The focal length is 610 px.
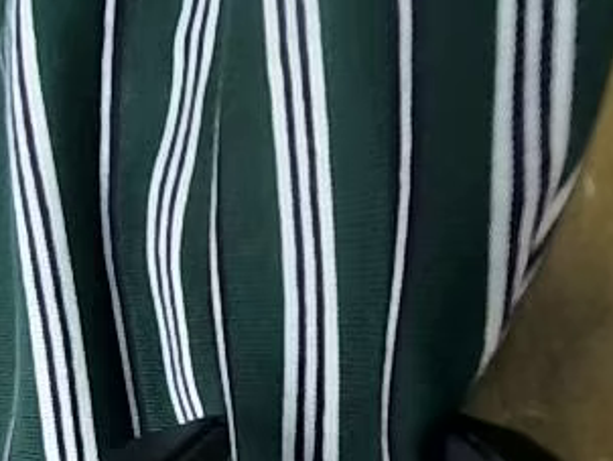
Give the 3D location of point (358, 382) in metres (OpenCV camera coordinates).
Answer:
(0.008, 0.023, 0.092)

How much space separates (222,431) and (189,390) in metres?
0.05

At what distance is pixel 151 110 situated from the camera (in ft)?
0.46

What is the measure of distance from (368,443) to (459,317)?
0.079 ft

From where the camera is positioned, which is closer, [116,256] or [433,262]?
[433,262]

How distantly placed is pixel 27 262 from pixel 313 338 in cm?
8.5

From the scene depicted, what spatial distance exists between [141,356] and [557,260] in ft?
0.31

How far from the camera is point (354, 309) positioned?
0.306 ft

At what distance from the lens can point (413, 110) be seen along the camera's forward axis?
9.0 cm

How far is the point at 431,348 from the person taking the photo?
0.09m

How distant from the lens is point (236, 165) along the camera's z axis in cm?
11.3

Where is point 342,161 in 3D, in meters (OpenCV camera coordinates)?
(0.005, -0.010, 0.096)

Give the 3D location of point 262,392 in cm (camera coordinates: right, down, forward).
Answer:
(-0.8, 2.8, 10.4)

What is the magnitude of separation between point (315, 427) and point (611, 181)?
0.06 meters

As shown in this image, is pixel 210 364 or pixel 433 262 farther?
pixel 210 364

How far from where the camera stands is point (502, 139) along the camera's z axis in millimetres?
86

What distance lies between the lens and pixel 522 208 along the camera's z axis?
8.7 cm

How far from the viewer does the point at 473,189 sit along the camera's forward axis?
87 mm

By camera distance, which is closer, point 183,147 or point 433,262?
point 433,262

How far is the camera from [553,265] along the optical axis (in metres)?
0.09
